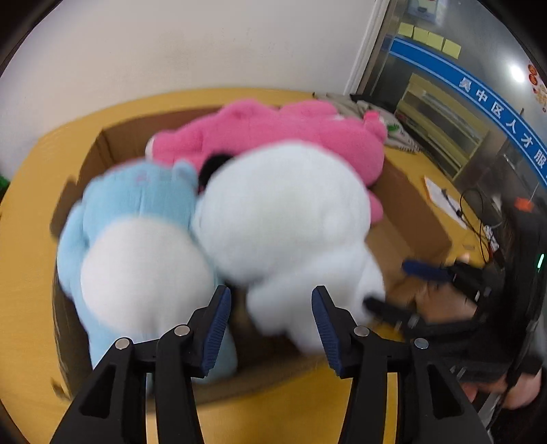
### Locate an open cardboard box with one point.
(410, 205)

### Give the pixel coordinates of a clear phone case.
Clear phone case not found.

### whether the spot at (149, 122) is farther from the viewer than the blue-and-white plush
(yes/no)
Yes.

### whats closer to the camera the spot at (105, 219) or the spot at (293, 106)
spot at (105, 219)

